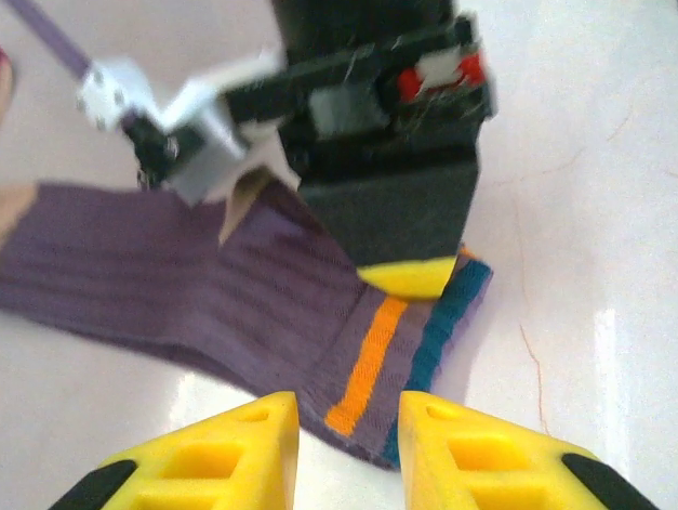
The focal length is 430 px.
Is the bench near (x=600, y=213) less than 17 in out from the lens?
yes

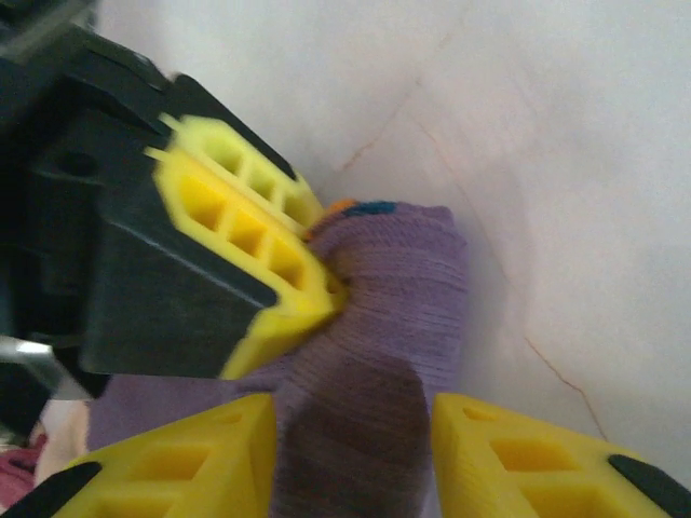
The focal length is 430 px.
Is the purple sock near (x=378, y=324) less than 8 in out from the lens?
yes

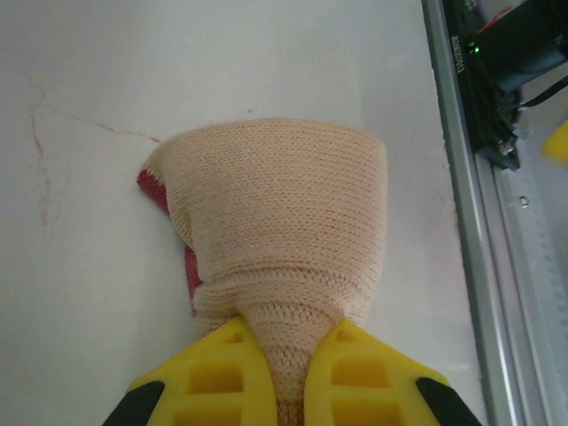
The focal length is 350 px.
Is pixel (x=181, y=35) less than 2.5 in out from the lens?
no

